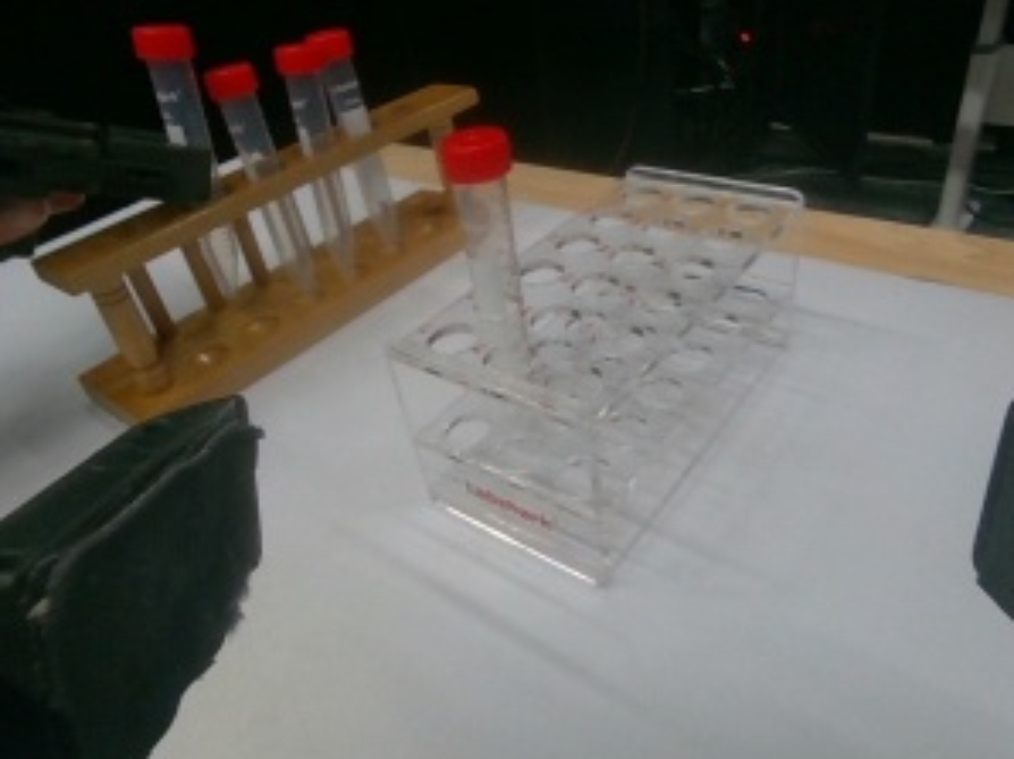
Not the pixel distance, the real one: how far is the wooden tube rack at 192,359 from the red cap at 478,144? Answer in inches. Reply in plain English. The real-world distance between the wooden tube rack at 192,359 and the red cap at 478,144 is approximately 8.4 inches.
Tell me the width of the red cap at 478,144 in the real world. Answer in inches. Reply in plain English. The width of the red cap at 478,144 is 0.8 inches.
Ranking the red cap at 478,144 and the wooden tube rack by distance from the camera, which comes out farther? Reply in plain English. Out of the red cap at 478,144 and the wooden tube rack, the one further from the camera is the wooden tube rack.
